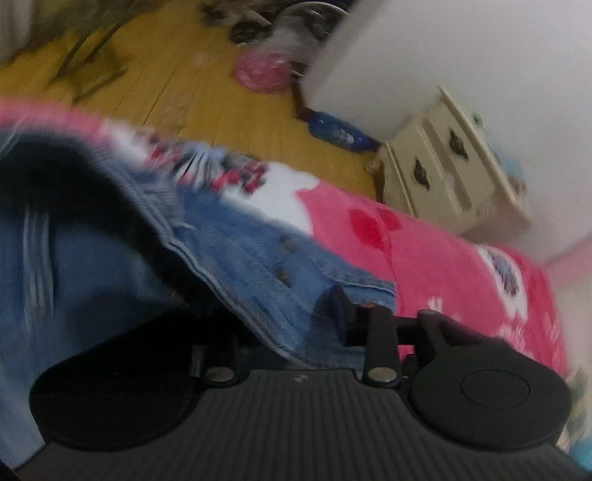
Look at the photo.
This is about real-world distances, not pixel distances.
Q1. Any idea how far point <112, 77> is from point <175, 88>?
A1. About 12.9 in

Q2. Any idea how far point <335, 89> is from point <248, 80>?
A2. About 17.6 in

Q3. Any idea how far point <378, 345> is from point <288, 41>?
A3. About 60.2 in

Q4. how far away is point <288, 41> from the camera in this shot
A4. About 46.1 in

Q5. Please identify which of point <532, 180> and point <248, 80> is nearest the camera.
A5. Point <532, 180>

Q6. Which one's further back, point <175, 88> or point <378, 345>?
A6. Point <175, 88>

